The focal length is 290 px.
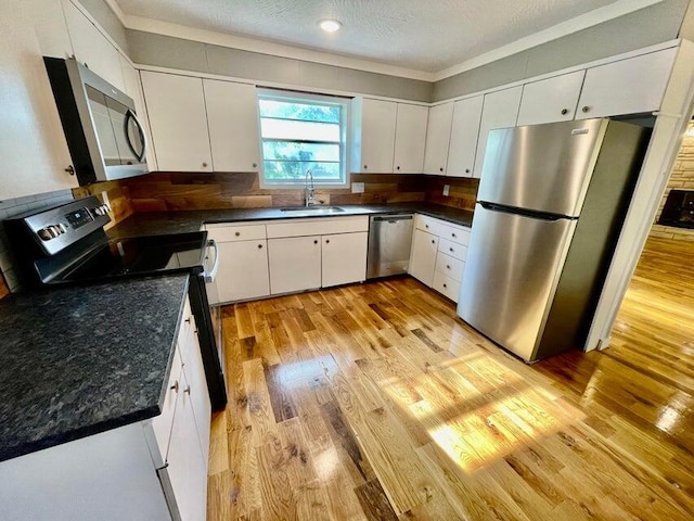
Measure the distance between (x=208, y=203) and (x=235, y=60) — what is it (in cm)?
131

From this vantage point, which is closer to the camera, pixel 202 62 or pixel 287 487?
pixel 287 487

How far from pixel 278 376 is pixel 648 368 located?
2.65 metres

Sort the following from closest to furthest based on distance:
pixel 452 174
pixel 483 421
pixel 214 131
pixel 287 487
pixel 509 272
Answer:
1. pixel 287 487
2. pixel 483 421
3. pixel 509 272
4. pixel 214 131
5. pixel 452 174

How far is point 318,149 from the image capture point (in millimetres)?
3322

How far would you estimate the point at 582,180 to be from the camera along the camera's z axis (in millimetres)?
1691

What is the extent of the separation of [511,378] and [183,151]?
3.12 m

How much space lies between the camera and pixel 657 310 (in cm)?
291

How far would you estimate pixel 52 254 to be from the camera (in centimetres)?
117

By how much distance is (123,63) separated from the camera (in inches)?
77.7

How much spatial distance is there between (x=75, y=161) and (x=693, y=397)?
3586mm

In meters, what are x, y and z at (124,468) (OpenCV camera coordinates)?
(-0.51, 0.48, 0.67)

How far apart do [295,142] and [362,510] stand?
10.3ft

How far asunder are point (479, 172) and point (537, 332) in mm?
1589

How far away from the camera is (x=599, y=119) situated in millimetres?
1590

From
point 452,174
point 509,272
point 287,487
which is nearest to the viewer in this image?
point 287,487

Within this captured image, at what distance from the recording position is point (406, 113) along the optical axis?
129 inches

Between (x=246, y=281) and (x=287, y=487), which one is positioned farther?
(x=246, y=281)

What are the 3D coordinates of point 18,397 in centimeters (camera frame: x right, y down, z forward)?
(-74, 31, 66)

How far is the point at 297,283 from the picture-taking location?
304cm

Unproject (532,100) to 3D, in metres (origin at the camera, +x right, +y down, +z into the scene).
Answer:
(1.49, -1.28, 2.32)

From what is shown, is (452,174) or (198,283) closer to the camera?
(198,283)

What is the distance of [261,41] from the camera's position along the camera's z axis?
2568 mm
